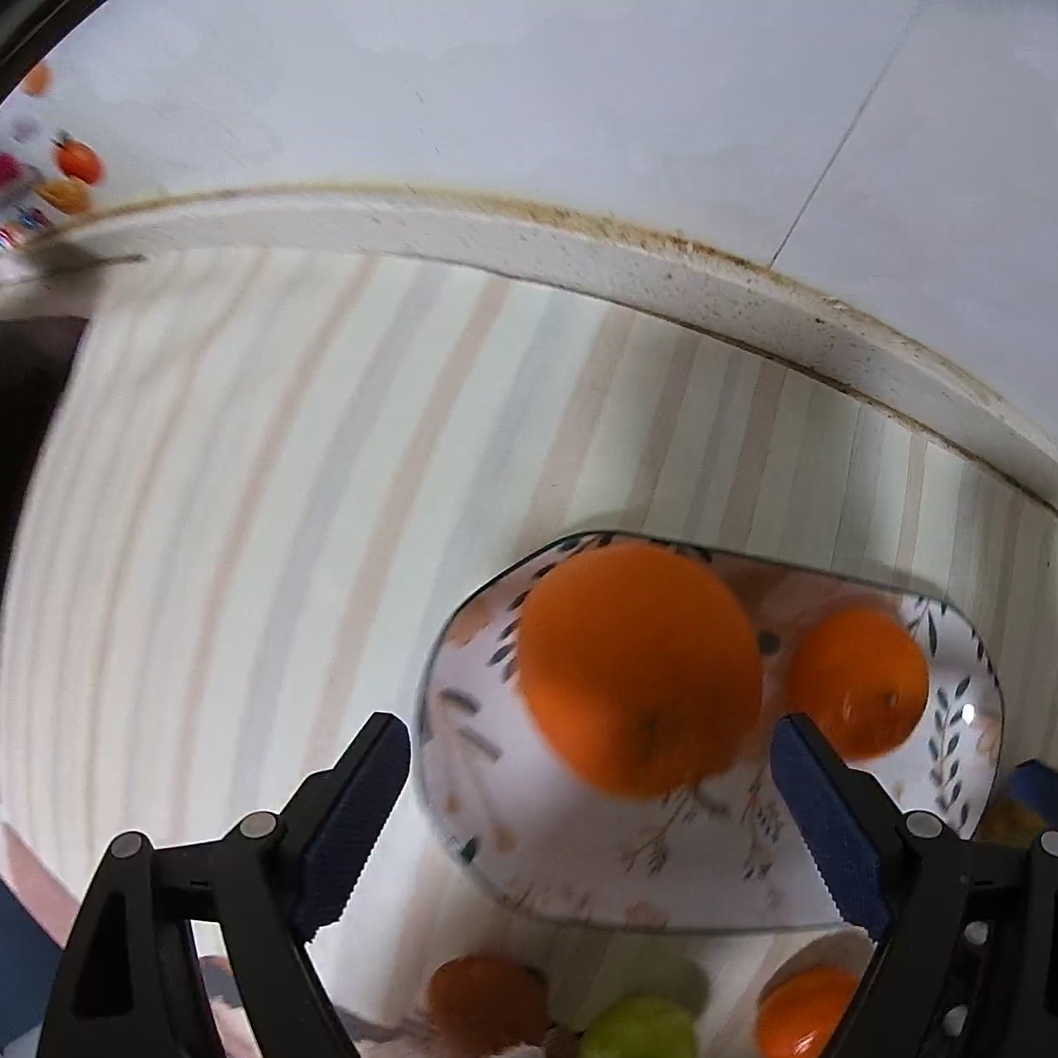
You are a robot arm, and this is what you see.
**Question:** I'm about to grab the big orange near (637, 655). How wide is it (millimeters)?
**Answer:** around 69 mm

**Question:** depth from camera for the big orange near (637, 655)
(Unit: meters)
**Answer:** around 0.135 m

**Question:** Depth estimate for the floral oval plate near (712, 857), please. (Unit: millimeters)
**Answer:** around 196 mm

